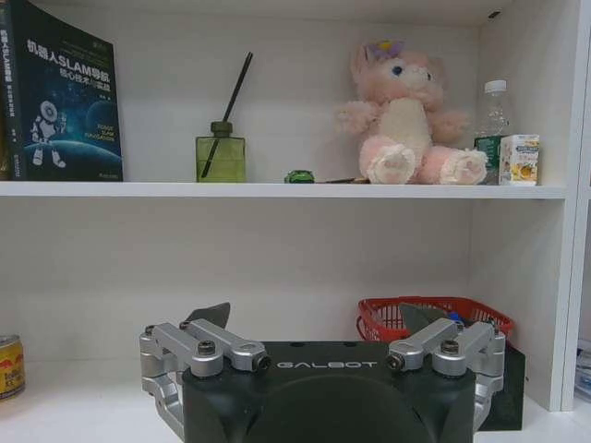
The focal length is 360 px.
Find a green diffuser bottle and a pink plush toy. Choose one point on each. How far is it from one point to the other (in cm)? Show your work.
Green diffuser bottle: pixel (220, 154), depth: about 67.3 cm
Pink plush toy: pixel (399, 117), depth: about 61.8 cm
Gap across the image: about 32.1 cm
Depth gap = 67.3 - 61.8 = 5.5 cm
Straight-line distance = sqrt(gap across the image^2 + depth gap^2) = sqrt(32.1^2 + 5.5^2) = 32.6 cm
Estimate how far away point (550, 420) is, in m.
0.535
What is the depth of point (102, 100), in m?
0.637
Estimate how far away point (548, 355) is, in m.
0.557
